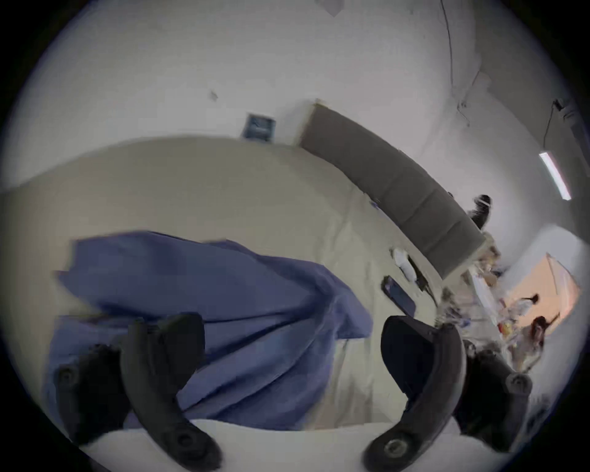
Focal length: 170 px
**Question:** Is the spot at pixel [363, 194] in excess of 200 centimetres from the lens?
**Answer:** no

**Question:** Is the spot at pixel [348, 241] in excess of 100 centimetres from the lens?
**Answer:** no

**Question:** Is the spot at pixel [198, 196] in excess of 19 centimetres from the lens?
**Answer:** yes

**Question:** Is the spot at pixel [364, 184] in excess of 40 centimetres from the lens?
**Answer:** yes

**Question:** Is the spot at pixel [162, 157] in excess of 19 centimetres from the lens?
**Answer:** yes

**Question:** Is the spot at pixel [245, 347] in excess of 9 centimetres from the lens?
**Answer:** yes

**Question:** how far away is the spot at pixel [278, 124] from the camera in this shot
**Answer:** 92.1 centimetres

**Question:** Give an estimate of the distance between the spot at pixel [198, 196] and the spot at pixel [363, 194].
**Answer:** 69.2 centimetres

